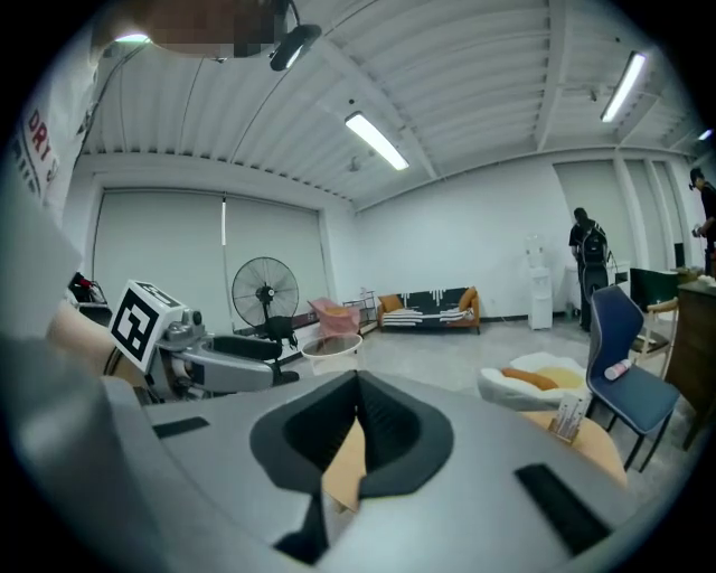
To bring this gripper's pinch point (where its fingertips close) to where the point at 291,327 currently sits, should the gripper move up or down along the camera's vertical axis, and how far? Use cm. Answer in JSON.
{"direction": "down", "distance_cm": 57.2}

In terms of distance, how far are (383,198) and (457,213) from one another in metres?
1.52

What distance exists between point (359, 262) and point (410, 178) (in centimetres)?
207.6

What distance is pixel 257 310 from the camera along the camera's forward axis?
1671mm

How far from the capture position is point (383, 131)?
1.73 m

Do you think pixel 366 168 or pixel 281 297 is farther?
pixel 366 168

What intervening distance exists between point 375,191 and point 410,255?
63.47 inches

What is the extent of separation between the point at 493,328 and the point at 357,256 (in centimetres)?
299.6

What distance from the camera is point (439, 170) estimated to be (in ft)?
8.36

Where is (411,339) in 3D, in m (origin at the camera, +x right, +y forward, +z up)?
(0.812, 2.556, -0.869)

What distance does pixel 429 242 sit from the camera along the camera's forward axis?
303.7 centimetres

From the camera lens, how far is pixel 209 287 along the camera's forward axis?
1728 mm

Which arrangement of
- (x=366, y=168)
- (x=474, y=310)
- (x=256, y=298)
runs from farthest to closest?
1. (x=366, y=168)
2. (x=474, y=310)
3. (x=256, y=298)

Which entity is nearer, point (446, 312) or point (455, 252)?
point (446, 312)

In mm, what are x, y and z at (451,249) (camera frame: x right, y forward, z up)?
(1662, 2811, 667)

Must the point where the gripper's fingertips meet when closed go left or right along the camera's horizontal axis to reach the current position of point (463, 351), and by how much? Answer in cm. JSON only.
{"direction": "right", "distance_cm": 128.0}

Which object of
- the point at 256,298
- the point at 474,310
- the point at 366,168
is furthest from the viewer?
the point at 366,168

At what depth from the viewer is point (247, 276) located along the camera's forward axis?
153.6 centimetres

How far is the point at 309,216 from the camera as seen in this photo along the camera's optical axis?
308.3 centimetres

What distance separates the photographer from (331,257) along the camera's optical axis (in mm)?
3173

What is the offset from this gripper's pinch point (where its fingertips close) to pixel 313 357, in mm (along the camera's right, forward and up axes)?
(-391, 1233, -563)

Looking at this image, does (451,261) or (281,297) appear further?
(451,261)

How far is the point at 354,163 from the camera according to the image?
1.94 m

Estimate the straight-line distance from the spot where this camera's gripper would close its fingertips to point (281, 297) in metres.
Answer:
1.99

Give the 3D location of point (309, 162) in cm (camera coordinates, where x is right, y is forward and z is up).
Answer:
(-77.8, 216.4, 187.0)

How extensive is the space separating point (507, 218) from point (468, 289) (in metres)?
1.40

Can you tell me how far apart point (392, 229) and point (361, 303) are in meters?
1.71
